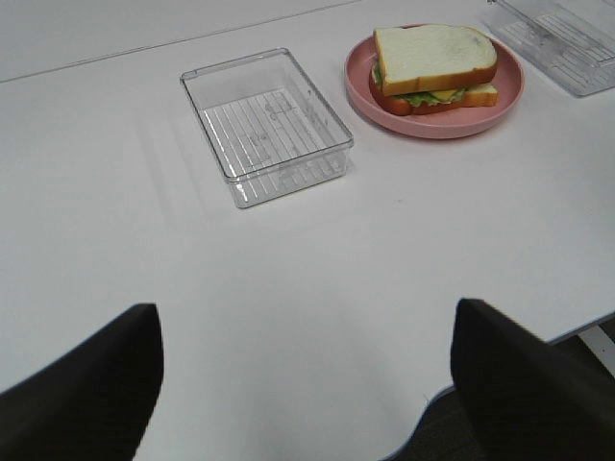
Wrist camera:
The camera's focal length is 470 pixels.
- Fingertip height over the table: 24.3 centimetres.
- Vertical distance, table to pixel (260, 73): 2.7 centimetres.
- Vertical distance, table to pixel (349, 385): 0.0 centimetres.
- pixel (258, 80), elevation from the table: 1.8 centimetres.
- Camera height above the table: 35.6 centimetres.
